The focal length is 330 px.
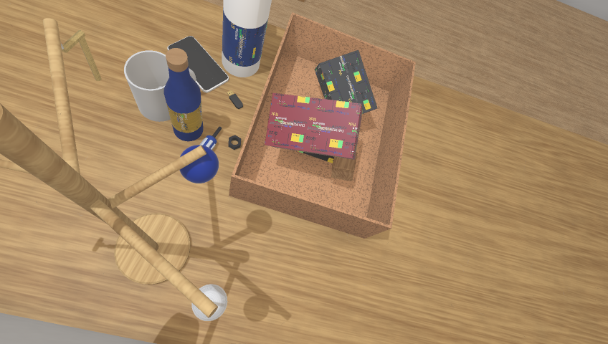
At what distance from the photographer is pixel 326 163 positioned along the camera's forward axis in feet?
2.44

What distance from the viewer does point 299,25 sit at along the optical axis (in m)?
0.74

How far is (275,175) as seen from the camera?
2.312 feet

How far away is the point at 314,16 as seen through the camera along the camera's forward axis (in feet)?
6.87

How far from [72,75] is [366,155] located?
647mm

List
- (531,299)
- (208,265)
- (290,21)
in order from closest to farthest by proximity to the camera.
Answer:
(208,265) → (290,21) → (531,299)

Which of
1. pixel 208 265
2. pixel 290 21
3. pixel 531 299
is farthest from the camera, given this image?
pixel 531 299

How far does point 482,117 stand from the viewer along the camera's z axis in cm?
91.5

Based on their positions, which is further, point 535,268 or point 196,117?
point 535,268

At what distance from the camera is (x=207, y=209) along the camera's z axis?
649 millimetres

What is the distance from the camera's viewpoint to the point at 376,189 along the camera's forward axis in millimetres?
720

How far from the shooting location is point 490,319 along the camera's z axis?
71.6 cm

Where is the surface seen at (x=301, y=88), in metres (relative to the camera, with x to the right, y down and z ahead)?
(-0.006, -0.201, 0.798)

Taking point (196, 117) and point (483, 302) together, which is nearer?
point (196, 117)

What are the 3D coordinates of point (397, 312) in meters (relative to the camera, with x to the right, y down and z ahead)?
(0.190, 0.286, 0.671)

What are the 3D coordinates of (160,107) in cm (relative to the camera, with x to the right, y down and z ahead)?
(-27.7, -12.4, 64.1)

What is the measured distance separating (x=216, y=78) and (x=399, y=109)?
1.374ft

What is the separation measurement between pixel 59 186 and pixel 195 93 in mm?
358

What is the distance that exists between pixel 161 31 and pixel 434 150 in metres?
0.71

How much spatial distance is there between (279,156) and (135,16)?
18.26 inches

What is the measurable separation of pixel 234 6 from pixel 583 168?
40.42 inches

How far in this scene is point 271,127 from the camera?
598 mm

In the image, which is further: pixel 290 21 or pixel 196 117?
pixel 290 21
